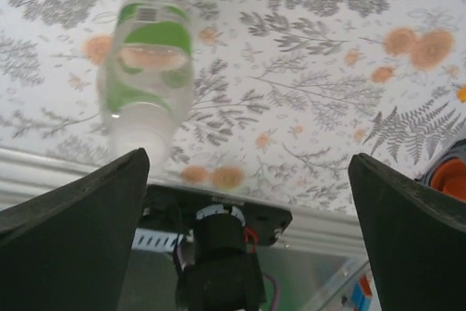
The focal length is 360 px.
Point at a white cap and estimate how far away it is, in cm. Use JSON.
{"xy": [143, 125], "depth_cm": 19.0}
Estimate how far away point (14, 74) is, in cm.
31.6
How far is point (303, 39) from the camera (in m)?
0.345
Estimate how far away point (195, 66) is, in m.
0.341
